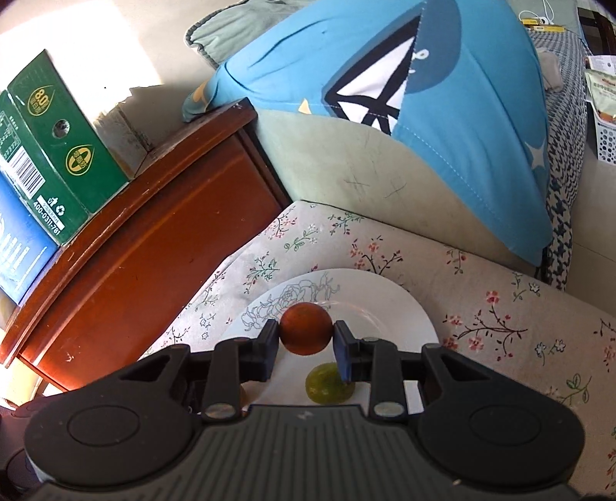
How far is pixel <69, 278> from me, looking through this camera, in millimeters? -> 243mm
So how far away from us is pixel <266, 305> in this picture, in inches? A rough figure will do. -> 11in
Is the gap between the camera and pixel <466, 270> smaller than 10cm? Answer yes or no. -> no
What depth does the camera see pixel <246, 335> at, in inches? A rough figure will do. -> 10in
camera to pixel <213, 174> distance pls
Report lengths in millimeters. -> 327mm
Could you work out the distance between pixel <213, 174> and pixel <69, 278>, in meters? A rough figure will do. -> 0.22m
